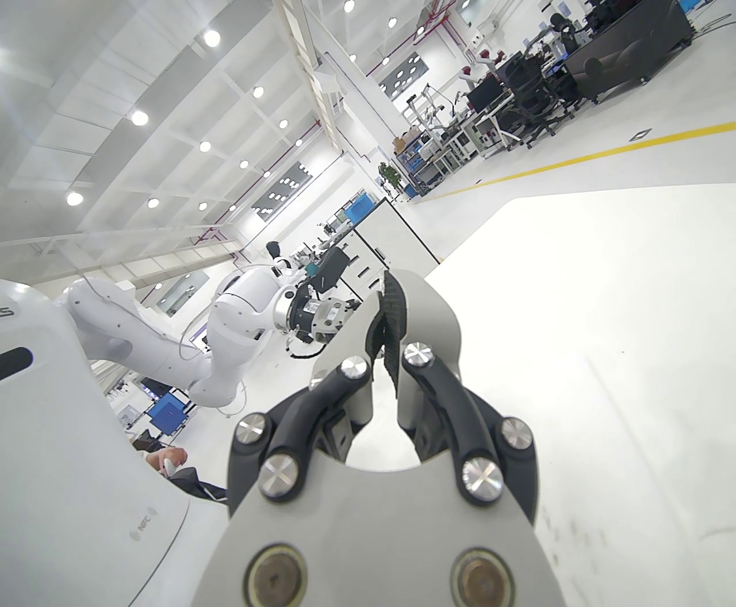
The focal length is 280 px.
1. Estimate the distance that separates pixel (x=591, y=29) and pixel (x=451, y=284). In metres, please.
4.64
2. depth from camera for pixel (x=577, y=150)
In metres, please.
2.48
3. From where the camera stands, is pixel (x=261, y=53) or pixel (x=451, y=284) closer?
pixel (x=451, y=284)
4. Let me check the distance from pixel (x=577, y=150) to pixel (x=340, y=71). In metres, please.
4.47
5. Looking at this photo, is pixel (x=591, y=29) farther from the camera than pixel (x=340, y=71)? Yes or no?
no
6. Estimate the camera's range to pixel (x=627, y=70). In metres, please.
2.46
